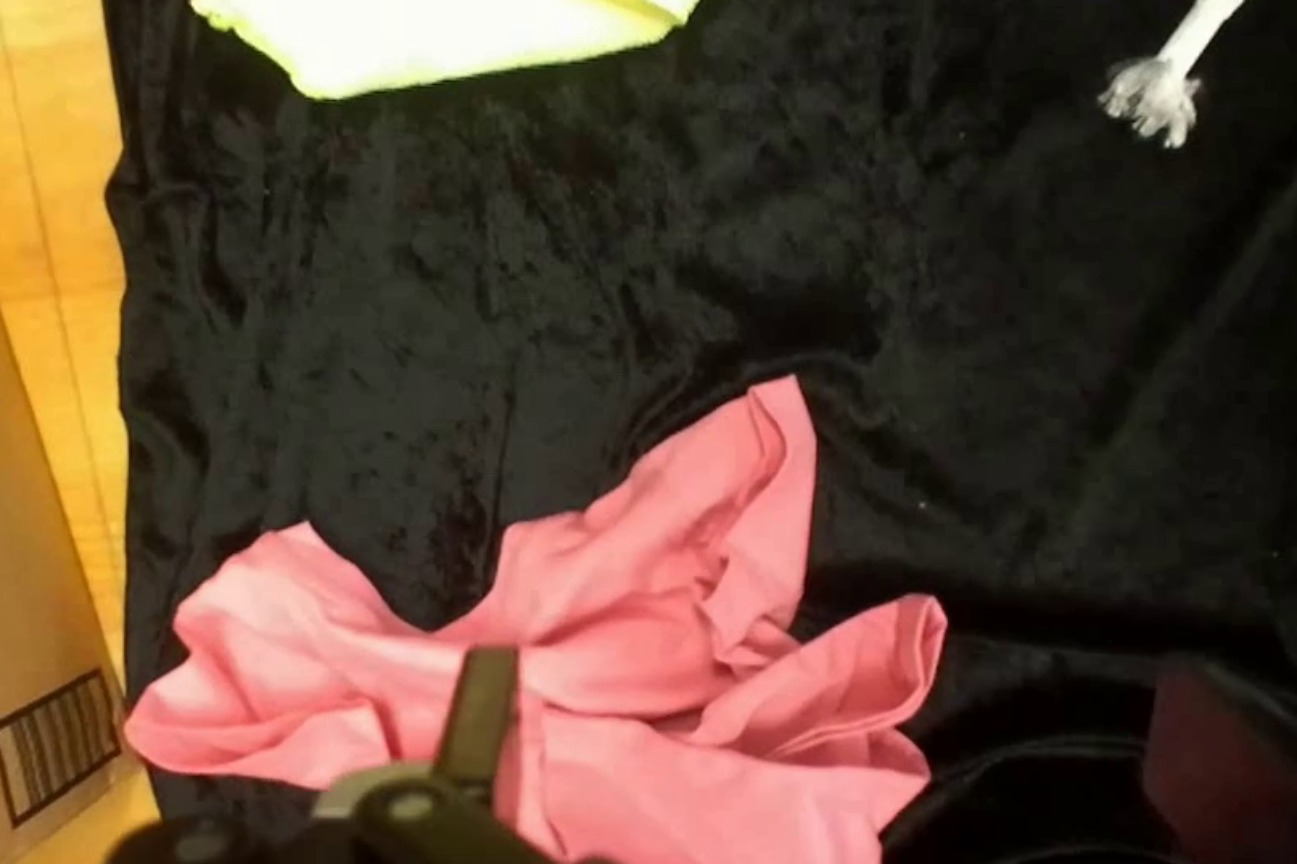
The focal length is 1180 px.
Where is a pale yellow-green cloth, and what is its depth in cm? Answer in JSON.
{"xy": [380, 16], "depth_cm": 42.0}
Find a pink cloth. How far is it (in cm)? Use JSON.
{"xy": [716, 768], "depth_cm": 41.6}
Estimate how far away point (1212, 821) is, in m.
0.143
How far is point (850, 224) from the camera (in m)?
0.434
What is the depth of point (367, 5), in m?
0.420
